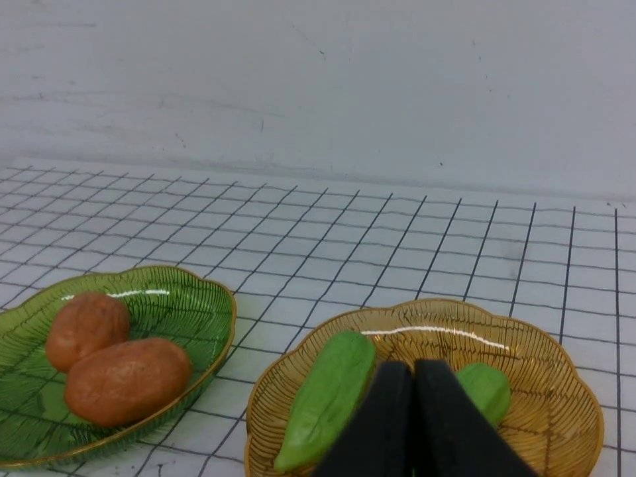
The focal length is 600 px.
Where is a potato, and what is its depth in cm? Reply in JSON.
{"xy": [128, 379], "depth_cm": 45.6}
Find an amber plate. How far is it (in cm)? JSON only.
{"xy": [446, 330], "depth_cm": 52.0}
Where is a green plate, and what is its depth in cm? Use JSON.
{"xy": [19, 431], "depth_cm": 48.7}
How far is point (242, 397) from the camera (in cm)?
51.0
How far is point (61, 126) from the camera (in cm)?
94.7
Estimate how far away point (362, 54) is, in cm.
74.1
